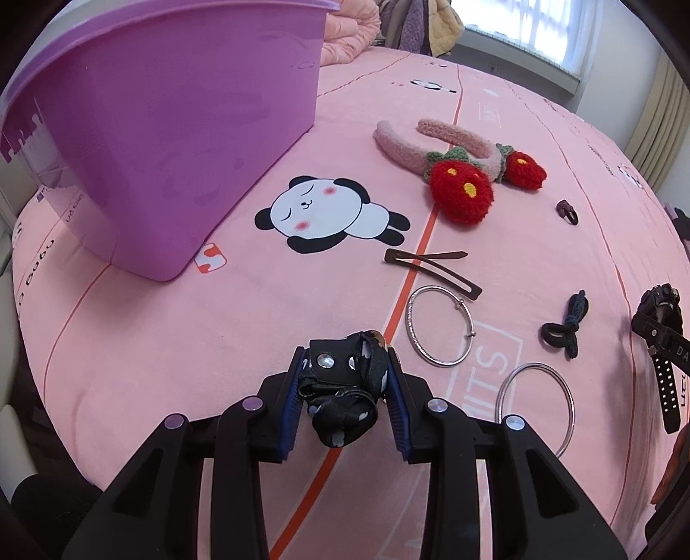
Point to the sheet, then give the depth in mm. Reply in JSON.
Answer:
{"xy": [406, 297], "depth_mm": 166}

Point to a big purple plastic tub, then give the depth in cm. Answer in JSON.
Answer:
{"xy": [173, 129], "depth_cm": 10.7}

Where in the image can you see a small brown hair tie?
[566,211]

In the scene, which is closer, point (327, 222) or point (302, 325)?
point (302, 325)

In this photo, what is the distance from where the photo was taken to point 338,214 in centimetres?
20.7

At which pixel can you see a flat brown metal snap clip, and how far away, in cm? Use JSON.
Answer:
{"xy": [431, 269], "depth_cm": 17.9}

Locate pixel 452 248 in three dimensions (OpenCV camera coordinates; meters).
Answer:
(0.081, -0.031, 0.190)

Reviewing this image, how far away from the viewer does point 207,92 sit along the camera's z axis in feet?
0.38

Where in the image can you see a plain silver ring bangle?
(535, 409)

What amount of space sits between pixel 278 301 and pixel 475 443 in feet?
0.44

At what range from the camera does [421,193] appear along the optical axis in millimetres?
227

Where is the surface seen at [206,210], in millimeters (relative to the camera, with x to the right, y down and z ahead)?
(-107, -60, 177)

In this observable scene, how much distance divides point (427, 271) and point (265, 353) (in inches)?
4.62

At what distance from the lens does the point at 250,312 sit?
15.8 centimetres

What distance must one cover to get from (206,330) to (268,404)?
9.5cm

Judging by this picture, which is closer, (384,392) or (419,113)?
(384,392)

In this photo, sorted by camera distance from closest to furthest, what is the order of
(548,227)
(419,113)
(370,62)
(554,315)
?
(554,315) < (548,227) < (419,113) < (370,62)

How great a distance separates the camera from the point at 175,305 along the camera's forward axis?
0.519ft

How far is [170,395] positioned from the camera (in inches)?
4.86

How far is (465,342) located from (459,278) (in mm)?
42

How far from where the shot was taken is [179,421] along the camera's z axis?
0.205 feet

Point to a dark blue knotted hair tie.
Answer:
(565, 328)

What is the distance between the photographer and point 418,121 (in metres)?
0.32
